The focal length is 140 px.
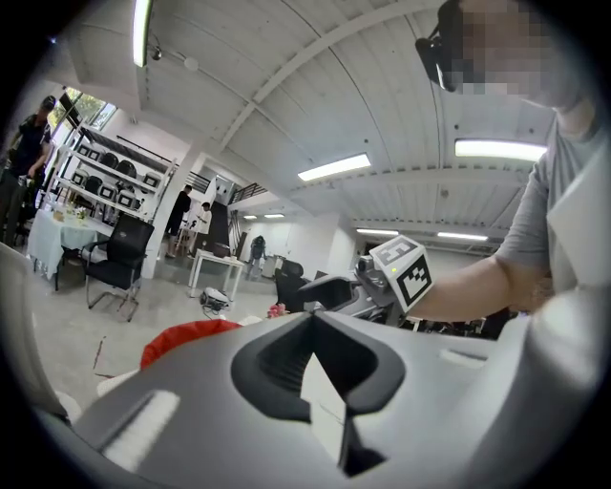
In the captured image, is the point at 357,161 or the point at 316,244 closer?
the point at 357,161

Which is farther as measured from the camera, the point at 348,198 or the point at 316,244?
the point at 316,244

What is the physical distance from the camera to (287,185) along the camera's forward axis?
3612 mm

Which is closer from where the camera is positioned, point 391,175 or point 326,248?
point 391,175

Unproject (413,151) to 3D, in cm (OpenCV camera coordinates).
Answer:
(143.7, -125.3, 155.1)

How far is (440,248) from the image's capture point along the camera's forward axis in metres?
3.737

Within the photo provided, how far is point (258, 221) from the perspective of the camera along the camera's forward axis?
6155mm

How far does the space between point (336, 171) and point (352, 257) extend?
3.560 metres

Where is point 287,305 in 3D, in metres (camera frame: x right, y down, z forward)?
(-0.249, 0.714, 1.532)

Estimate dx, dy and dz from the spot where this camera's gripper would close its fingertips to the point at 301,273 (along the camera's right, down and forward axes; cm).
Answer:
(-9.9, 27.8, 135.9)

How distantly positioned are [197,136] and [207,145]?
0.300 meters

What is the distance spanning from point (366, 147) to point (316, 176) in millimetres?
873

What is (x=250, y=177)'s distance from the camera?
10.010 ft

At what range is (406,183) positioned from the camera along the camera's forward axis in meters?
1.970

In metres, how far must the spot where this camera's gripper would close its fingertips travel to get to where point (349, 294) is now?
0.138

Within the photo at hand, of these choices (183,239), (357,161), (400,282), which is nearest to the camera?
(400,282)

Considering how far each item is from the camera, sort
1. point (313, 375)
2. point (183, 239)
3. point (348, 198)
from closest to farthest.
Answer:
point (313, 375) < point (348, 198) < point (183, 239)

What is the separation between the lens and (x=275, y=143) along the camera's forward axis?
7.239 ft

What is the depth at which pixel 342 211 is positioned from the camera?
4213mm

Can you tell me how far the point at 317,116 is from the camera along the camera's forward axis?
154.1cm

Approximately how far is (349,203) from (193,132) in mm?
3915

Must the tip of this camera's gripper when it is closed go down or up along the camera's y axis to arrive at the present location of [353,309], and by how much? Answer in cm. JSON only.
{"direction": "down", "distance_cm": 3.4}

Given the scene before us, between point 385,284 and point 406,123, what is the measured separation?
81.29 inches

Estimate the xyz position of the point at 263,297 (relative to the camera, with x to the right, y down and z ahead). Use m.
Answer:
(-1.140, 1.387, 3.353)

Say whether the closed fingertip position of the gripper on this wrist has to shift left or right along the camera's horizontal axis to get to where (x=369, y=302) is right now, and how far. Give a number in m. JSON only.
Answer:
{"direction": "right", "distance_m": 0.071}

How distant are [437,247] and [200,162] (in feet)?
36.005

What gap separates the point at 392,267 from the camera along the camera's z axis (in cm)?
16.2
